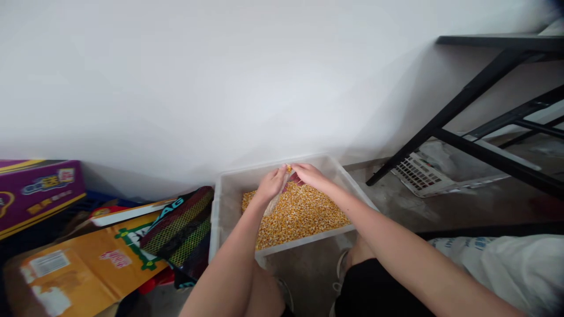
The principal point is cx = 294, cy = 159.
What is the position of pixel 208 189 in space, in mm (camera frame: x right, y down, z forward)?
(-355, 166, 576)

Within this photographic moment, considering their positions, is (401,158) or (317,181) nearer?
(317,181)

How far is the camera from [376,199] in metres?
0.778

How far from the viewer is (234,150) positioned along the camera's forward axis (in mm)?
515

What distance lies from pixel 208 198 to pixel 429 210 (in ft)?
3.582

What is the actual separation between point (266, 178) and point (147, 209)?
0.431 meters

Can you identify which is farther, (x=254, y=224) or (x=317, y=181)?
(x=317, y=181)

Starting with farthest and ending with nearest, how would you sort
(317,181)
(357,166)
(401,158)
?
(357,166) → (401,158) → (317,181)

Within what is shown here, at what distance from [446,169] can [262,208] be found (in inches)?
33.80

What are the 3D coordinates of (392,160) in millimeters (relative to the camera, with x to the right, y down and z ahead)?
(418, 10, 593)

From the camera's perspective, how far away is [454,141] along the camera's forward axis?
1.309ft

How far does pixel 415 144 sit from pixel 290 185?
0.574 metres

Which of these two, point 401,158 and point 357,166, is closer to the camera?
point 401,158

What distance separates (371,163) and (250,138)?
799mm

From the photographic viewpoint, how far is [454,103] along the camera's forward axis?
1.165ft

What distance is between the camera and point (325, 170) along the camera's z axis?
2.324ft

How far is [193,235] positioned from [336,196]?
1.630ft

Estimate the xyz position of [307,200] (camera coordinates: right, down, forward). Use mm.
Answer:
(64, 267, 663)

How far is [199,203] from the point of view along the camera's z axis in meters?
0.518

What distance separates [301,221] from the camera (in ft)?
1.899

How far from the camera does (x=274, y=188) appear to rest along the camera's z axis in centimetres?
32.5

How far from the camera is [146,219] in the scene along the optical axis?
459 mm

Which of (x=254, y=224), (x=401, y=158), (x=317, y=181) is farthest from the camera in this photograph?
(x=401, y=158)
